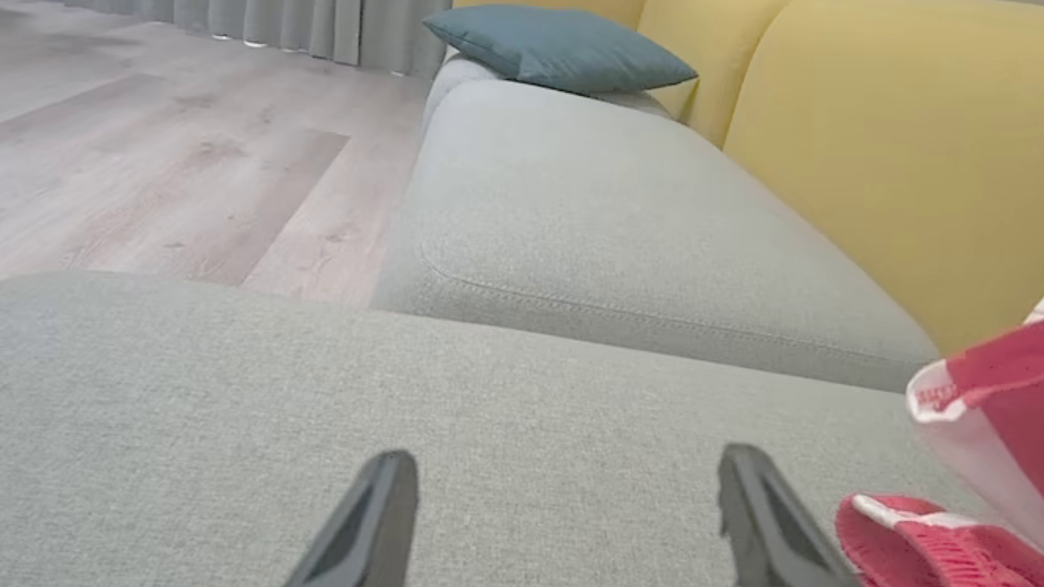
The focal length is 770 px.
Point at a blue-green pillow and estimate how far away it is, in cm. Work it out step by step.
Location: (566, 51)
Edge pixels: (427, 26), (694, 71)
Span in pixels = √((694 - 427)² + (71 - 26)²) = 271 px
Real span ≈ 64.0 cm
Distance from the camera = focal length · real span / span in pixels = 770 · 64.0 / 271 = 181.8 cm
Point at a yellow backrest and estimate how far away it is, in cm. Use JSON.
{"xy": [1021, 148], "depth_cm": 77.4}
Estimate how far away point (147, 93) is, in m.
2.270
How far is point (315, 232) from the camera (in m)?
1.588
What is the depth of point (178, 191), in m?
1.617
